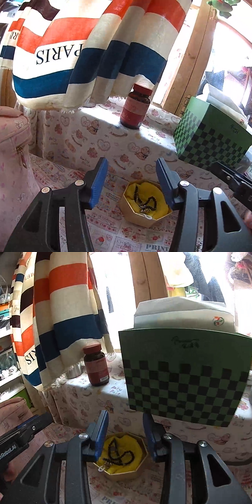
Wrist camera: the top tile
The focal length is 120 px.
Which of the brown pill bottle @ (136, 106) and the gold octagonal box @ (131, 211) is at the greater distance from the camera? The brown pill bottle
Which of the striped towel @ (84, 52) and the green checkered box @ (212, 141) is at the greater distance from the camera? The green checkered box
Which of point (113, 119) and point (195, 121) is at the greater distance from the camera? Point (113, 119)
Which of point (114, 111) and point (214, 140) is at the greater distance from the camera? Point (114, 111)
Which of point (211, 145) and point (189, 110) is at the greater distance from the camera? Point (189, 110)
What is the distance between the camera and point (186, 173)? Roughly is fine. 259 millimetres
